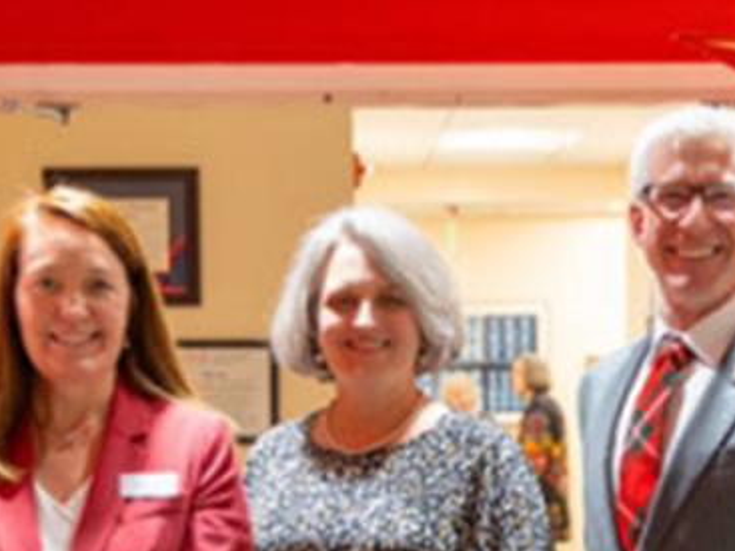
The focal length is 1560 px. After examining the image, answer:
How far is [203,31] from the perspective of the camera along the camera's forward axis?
3052mm

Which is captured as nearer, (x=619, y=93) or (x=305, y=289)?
(x=305, y=289)

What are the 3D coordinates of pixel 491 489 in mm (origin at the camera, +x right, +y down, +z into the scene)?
(168, 289, 2087)

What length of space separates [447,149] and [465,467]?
7047 millimetres

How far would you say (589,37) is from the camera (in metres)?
3.10

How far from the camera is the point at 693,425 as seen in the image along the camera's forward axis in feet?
6.48

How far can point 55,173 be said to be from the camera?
522cm

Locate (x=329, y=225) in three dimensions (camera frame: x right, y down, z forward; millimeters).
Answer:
(-54, -69, 2196)

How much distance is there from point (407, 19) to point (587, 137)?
578 cm

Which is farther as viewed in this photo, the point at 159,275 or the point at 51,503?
the point at 159,275

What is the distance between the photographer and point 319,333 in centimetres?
218

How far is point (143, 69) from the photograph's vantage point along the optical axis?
3059 millimetres

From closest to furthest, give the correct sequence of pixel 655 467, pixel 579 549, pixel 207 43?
pixel 655 467 < pixel 207 43 < pixel 579 549

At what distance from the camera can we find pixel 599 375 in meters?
2.18

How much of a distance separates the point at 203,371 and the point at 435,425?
3156 mm

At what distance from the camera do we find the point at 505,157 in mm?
9437

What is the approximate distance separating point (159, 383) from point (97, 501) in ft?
0.73

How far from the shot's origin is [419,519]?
6.77ft

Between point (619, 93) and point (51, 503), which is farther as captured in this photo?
point (619, 93)

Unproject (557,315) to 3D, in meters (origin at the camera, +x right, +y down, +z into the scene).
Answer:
(1.19, 0.25, 9.76)

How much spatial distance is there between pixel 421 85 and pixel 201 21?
448 millimetres

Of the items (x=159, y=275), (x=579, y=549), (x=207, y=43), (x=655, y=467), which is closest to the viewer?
(x=655, y=467)

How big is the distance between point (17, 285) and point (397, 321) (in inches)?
20.5
